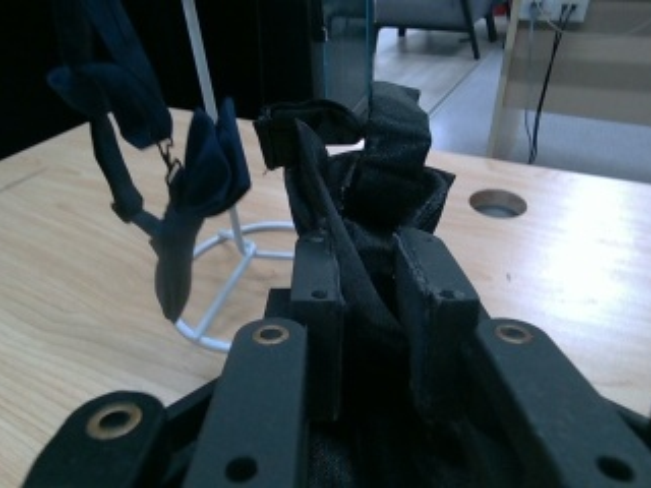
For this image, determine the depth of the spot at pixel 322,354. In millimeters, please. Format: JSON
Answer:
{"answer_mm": 78}
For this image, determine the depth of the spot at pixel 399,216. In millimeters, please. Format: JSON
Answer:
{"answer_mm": 127}
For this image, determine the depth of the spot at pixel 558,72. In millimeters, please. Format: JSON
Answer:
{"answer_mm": 1261}
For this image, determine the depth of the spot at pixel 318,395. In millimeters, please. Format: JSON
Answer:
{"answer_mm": 79}
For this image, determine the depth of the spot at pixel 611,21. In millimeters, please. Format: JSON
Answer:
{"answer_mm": 1136}
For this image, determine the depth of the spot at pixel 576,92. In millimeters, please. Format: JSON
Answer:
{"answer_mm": 1272}
